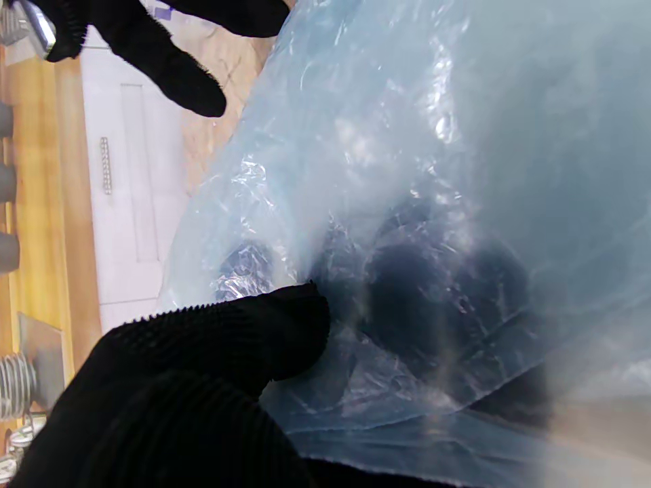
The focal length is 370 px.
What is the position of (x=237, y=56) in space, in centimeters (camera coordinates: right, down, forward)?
(-7.7, -16.3, 31.9)

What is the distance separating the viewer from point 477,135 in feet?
0.384

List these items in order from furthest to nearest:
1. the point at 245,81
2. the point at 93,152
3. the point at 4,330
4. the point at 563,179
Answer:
1. the point at 93,152
2. the point at 4,330
3. the point at 245,81
4. the point at 563,179

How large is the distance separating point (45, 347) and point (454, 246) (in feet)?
1.468

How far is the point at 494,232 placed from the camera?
0.112 meters

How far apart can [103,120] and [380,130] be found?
47.5cm

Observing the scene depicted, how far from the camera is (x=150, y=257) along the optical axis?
0.461m

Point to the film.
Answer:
[462, 203]

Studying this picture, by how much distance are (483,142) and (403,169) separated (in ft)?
0.079

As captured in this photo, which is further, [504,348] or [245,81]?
[245,81]

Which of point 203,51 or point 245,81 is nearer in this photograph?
point 245,81

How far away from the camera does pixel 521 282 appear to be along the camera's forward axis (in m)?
0.108

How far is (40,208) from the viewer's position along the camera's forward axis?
399mm

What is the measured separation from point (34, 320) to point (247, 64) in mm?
354

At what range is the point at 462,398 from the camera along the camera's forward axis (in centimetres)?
11.0

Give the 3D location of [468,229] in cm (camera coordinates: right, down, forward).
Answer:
(4.1, -0.4, 11.5)

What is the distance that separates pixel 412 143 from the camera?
12.8 cm

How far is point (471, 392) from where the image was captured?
110mm
